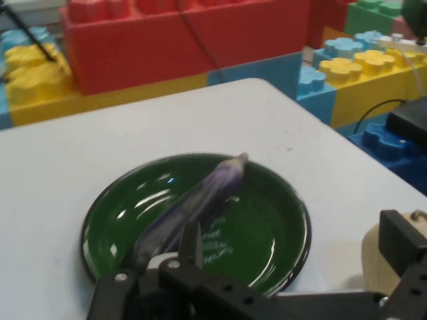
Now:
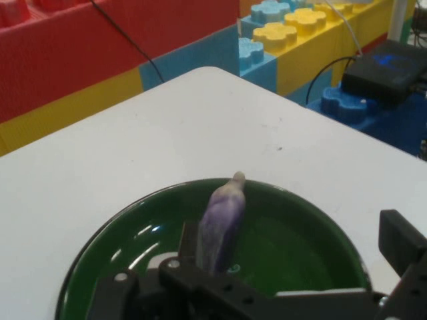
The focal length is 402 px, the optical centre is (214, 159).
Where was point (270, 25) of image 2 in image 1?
[338, 60]
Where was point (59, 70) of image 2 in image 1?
[142, 62]
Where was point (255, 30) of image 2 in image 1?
[322, 61]
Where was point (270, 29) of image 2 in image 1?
[336, 63]
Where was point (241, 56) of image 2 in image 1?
[301, 81]
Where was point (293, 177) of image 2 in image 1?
[292, 171]
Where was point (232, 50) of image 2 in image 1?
[293, 74]
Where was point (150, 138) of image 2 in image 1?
[193, 122]
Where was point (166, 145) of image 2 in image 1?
[203, 129]
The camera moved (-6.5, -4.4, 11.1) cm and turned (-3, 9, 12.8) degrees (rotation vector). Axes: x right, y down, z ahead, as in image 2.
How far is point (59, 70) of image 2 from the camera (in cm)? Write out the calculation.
Same point in image 1: (142, 62)
Lens distortion: small
Corrected for the turn = (142, 62) rotated by (3, -9, -12.8) degrees = (50, 61)
Disparity in x = 50 - 59 = -9 px, too small to triangulate
Depth: about 74.9 cm
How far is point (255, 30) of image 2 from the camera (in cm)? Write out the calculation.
Same point in image 1: (322, 61)
Lens distortion: small
Corrected for the turn = (322, 61) rotated by (3, -9, -12.8) degrees = (232, 27)
Disparity in x = 232 - 255 = -23 px
Pixels from centre = 232 - 214 = 18 px
Depth = (focal length * move right - pixels from centre * move ahead) / disparity = (402 * (-6.5) - 18 * 11.1) / (-23) = (-2613 - 199.8) / (-23) = -2812.8 / (-23) = 122.3 cm
